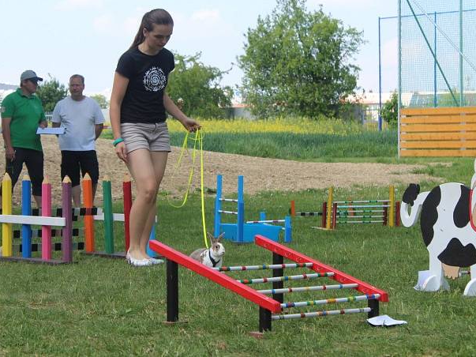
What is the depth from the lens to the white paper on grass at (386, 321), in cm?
472.3
